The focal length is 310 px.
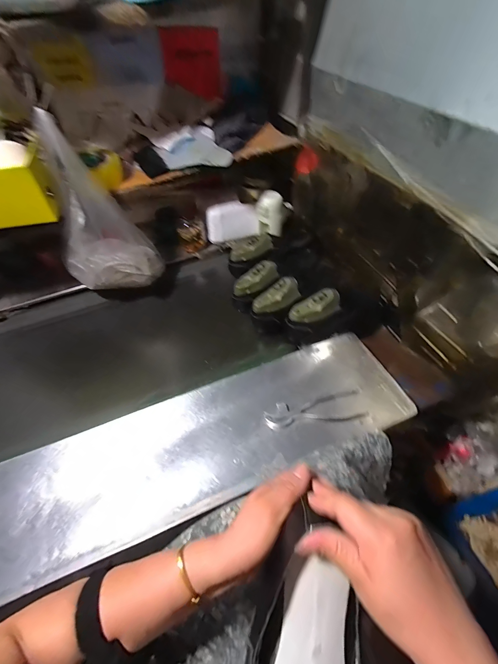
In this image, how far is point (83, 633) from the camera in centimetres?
27.8

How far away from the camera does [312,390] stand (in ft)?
2.033

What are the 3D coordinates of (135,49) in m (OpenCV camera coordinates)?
(-0.281, -0.701, 0.767)

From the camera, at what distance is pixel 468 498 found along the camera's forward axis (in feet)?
2.951

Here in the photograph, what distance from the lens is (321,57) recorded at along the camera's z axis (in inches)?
27.27

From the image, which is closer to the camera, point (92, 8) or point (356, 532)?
point (356, 532)

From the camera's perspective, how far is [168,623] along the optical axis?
29.7 centimetres

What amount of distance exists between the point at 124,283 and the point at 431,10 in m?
0.841

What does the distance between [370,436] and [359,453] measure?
60 mm

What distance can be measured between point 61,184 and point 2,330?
1.484 feet

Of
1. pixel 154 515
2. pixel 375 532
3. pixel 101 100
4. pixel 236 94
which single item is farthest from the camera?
pixel 236 94

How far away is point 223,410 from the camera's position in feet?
2.057

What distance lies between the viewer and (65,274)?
104.4cm

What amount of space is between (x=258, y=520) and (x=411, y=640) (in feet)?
0.448

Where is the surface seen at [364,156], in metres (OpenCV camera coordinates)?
(0.245, -0.374, 0.659)

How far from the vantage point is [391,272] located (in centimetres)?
80.7

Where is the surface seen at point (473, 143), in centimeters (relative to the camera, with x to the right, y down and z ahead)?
(33.4, -28.1, 46.0)

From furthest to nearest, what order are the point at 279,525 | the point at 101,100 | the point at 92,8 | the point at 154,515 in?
the point at 101,100
the point at 92,8
the point at 154,515
the point at 279,525

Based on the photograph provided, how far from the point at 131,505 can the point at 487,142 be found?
78.9cm

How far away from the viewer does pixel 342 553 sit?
248 mm

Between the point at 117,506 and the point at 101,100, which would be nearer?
the point at 117,506

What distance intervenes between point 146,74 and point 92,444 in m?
0.923

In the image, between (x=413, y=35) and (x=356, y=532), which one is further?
(x=413, y=35)
